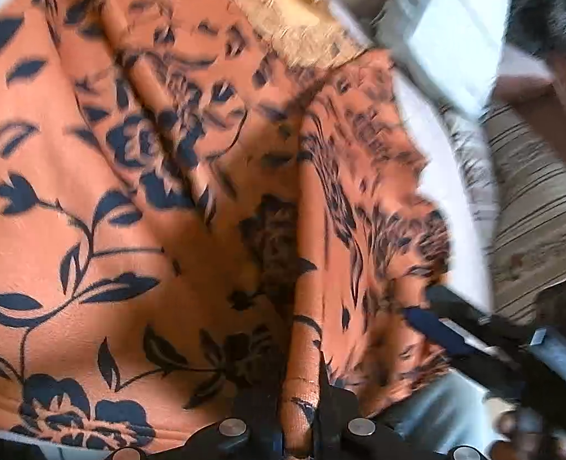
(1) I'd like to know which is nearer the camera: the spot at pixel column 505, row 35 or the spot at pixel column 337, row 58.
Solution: The spot at pixel column 337, row 58, it seems.
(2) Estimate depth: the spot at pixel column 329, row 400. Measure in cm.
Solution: About 9.3cm from the camera.
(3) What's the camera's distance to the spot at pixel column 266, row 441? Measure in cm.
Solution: It's 7.4cm away.
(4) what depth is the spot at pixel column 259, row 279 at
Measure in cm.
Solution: 18.4cm or so.
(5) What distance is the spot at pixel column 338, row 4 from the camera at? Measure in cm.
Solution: The depth is 60.8cm.
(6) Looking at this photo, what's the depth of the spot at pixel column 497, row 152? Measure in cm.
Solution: About 77.7cm.
